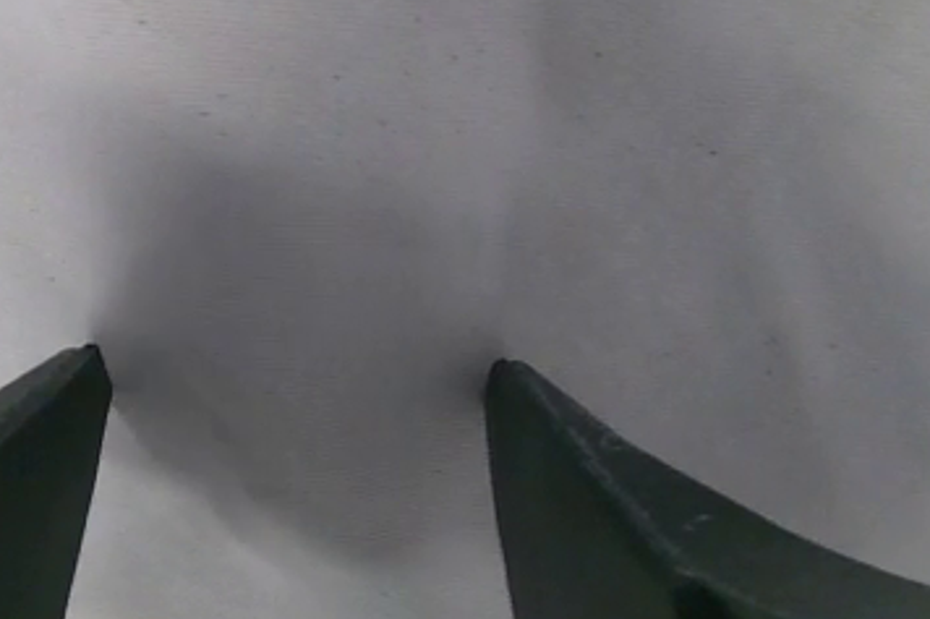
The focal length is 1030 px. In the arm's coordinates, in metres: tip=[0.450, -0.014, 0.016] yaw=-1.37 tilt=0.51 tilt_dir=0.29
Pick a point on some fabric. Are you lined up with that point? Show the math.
Fabric: pixel (317, 16)
Going straight down, the gripper lands at: (293, 372)
Offset right in the picture ≈ 0.003 m
Offset up in the picture ≈ 0.051 m
Picture right, in the arm's axes = (cos(yaw), sin(yaw)) = (cos(-1.37), sin(-1.37)) = (0.199, -0.980)
Picture up, in the arm's axes = (-sin(yaw), cos(yaw)) = (0.980, 0.199)
Move = offset right * picture right + offset up * picture up = 0.003 * (0.199, -0.980) + 0.051 * (0.980, 0.199) = (0.051, 0.007) m
Target = tip + move = (0.450, -0.014) + (0.051, 0.007) = (0.501, -0.007) m
Length of the move = sqrt(0.051^2 + 0.007^2) = 0.051 m
Lined up (within 0.02 m)? 0.051 >= 0.02, so no
